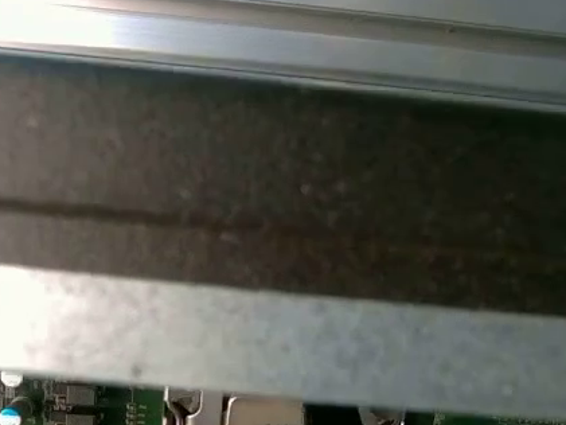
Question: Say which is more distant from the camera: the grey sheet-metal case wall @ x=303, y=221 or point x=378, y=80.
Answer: Point x=378, y=80 is further away.

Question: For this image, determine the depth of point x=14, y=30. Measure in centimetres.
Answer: It's roughly 21.6 cm from the lens.

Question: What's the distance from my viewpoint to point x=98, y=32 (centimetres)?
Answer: It's 21.7 cm away.

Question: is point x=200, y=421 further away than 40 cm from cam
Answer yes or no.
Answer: no

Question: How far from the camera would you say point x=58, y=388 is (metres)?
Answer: I'd say 0.190 m.

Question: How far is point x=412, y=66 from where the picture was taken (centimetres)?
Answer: Estimated at 22.0 cm.

